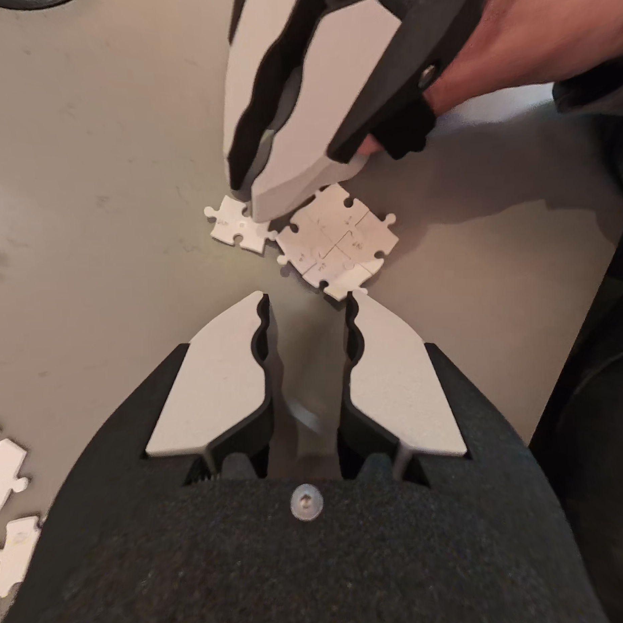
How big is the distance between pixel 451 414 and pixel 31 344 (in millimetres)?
187

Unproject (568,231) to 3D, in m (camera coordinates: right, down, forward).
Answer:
(0.167, -0.052, 0.177)

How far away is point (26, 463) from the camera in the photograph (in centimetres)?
12.7

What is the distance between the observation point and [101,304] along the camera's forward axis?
0.141 m

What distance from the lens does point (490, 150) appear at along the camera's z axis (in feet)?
0.588

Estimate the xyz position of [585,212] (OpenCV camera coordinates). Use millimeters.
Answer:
(181, -66, 180)

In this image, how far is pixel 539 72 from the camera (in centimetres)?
11.7

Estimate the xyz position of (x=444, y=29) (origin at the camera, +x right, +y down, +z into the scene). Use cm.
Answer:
(3.6, -7.6, 7.3)

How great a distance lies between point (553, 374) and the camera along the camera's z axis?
162 mm

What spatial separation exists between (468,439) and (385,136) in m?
0.117

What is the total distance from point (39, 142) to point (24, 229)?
50mm

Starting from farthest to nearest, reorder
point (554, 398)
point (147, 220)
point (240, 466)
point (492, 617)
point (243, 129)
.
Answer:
1. point (554, 398)
2. point (147, 220)
3. point (243, 129)
4. point (240, 466)
5. point (492, 617)

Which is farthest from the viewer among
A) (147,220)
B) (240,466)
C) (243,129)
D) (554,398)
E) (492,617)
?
(554,398)

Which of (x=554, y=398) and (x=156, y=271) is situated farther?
(x=554, y=398)

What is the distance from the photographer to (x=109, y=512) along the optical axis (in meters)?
0.051

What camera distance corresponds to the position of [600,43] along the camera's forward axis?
0.356ft

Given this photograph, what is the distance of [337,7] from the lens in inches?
3.40

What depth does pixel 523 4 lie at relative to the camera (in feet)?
0.317

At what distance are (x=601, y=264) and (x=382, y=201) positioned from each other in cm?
14.9

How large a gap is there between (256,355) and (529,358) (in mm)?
166

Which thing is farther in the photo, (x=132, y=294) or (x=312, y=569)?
(x=132, y=294)

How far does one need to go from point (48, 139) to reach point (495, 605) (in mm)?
244

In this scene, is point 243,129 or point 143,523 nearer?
point 143,523
